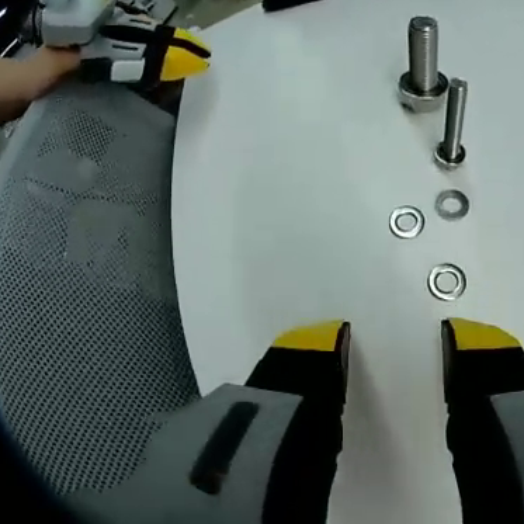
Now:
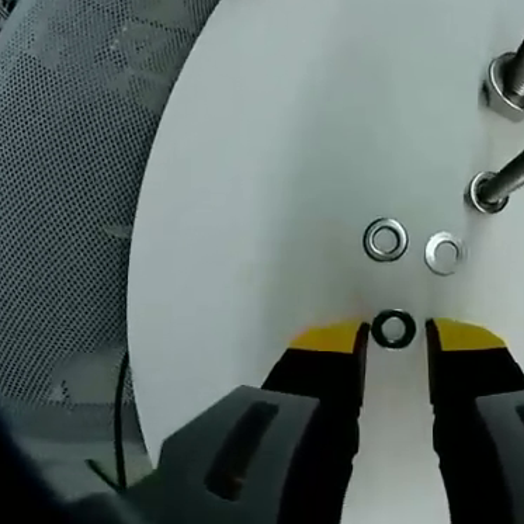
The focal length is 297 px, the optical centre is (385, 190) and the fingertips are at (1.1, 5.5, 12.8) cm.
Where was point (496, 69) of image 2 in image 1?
[404, 86]
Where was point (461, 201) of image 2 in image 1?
[435, 170]
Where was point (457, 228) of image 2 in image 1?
[445, 186]
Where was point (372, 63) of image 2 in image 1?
[320, 130]
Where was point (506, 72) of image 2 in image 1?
[411, 83]
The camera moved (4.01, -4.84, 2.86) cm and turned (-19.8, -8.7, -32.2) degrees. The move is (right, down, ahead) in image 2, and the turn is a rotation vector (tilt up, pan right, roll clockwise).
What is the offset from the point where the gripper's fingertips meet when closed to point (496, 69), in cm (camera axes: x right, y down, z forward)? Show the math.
Same point in image 1: (404, 86)
Lens distortion: too large to triangulate
Depth by eye ≈ 13.6 cm
Right of the camera ≈ 5.7 cm
Down from the camera ≈ -6.2 cm
From the fingertips = (right, down, depth) − fingertips = (5.7, -6.2, 13.6) − (1.1, 5.5, 12.8) = (4.6, -11.7, 0.8) cm
Between the fingers? no
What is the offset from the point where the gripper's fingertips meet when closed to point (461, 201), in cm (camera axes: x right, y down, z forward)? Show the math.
Same point in image 1: (435, 170)
Lens distortion: small
Without the rotation = (435, 170) rotated by (19.8, 8.7, 32.2) degrees = (520, 111)
Disparity in y = 111 − 201 = -90 px
Pixels from centre = 111 − 190 = -79 px
Depth = (focal length × move down − pixels from centre × move ahead) ÷ disparity = (297 × (-4.84) − (-79) × 2.86) ÷ (-90) = (-1437.48 − (-225.94)) ÷ (-90) = -1211.54 ÷ (-90) = 13.5 cm
Right of the camera = (x − centre x) × depth ÷ focal length = (461 − 385) × 13.5 ÷ 297 = 3.5 cm
Down from the camera = (y − centre y) × depth ÷ focal length = (201 − 190) × 13.5 ÷ 297 = 0.5 cm
From the fingertips = (right, down, depth) − fingertips = (3.5, 0.5, 13.5) − (1.1, 5.5, 12.8) = (2.4, -5.0, 0.7) cm
Between the fingers? no
